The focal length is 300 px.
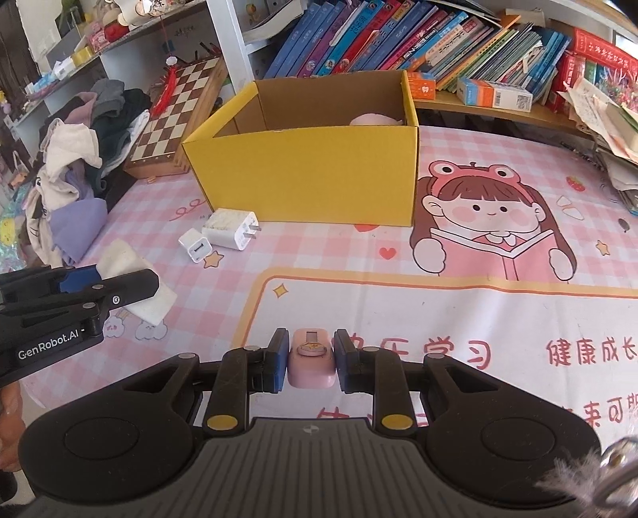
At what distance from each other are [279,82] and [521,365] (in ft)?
1.562

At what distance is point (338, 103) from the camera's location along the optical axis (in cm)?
40.6

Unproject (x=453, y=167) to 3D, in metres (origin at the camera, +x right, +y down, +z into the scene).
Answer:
(0.201, -0.138, 0.366)

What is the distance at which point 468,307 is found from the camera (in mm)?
235

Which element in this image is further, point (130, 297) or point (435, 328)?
point (435, 328)

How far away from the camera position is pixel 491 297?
236 millimetres

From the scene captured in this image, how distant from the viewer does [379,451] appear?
4.8 centimetres

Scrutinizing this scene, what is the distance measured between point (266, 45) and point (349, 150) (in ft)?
1.458

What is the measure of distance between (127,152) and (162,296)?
0.467 meters

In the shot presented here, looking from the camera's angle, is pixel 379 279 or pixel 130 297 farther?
pixel 379 279

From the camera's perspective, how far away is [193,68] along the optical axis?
502 millimetres

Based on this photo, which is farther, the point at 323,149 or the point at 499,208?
the point at 499,208

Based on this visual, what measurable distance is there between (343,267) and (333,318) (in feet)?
0.183

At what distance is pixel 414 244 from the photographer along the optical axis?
291 mm

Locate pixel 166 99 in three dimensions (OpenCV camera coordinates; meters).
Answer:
(-0.293, -0.340, 0.487)

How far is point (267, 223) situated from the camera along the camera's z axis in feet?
1.140

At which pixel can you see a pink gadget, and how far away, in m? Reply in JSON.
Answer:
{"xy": [311, 358], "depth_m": 0.117}

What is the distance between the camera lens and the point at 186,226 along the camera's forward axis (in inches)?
14.86
